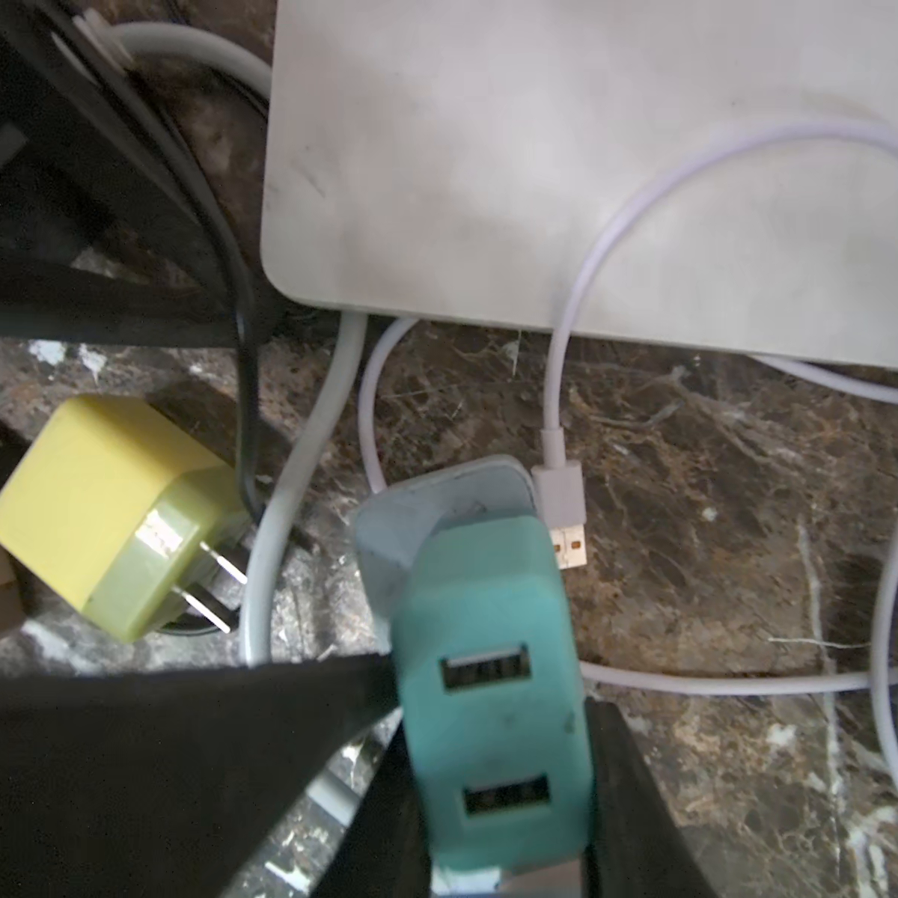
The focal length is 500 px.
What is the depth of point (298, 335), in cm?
14.2
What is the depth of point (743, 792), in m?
0.15
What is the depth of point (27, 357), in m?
0.14
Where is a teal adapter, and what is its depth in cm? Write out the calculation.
Position in the image: (484, 649)
Opposite edges: (403, 708), (582, 681)
Apparent span = √((582 - 403)² + (708 - 681)²) = 181 px
Real span ≈ 2.5 cm
Depth = focal length · real span / apparent span = 500 · 2.5 / 181 = 6.9 cm
